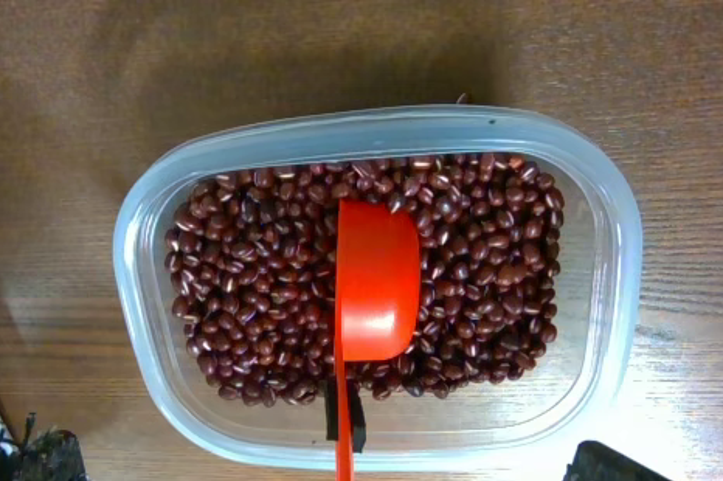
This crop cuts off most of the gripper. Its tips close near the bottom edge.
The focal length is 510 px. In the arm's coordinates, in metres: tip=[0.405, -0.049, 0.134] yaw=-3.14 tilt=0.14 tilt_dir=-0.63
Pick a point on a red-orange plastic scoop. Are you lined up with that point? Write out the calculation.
Red-orange plastic scoop: pixel (377, 266)
Spot straight below the gripper: (357, 306)
Error right in the picture ≈ 0.006 m
Error up in the picture ≈ 0.013 m
Picture right, in the arm's axes = (cos(yaw), sin(yaw)) = (cos(-3.14), sin(-3.14)) = (-1.000, -0.002)
Picture up, in the arm's axes = (-sin(yaw), cos(yaw)) = (0.002, -1.000)
Move = error right × picture right + error up × picture up = 0.006 × (-1.000, -0.002) + 0.013 × (0.002, -1.000) = (-0.006, -0.013) m
Target = tip + move = (0.405, -0.049) + (-0.006, -0.013) = (0.399, -0.062) m
Length of the move = √((-0.006)² + (-0.013)²) = 0.014 m
Lined up (within 0.02 m)? 0.014 < 0.02, so yes
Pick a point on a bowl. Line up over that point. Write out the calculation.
Bowl: pixel (577, 385)
Spot straight below the gripper: (357, 306)
Error right in the picture ≈ 0.073 m
Error up in the picture ≈ -0.023 m
Picture right, in the arm's axes = (cos(yaw), sin(yaw)) = (cos(-3.14), sin(-3.14)) = (-1.000, -0.002)
Picture up, in the arm's axes = (-sin(yaw), cos(yaw)) = (0.002, -1.000)
Move = error right × picture right + error up × picture up = 0.073 × (-1.000, -0.002) + (-0.023) × (0.002, -1.000) = (-0.073, 0.023) m
Target = tip + move = (0.405, -0.049) + (-0.073, 0.023) = (0.332, -0.026) m
Length of the move = √((-0.073)² + 0.023²) = 0.077 m
Lined up already (within 0.02 m)? 0.077 ≥ 0.02, so no
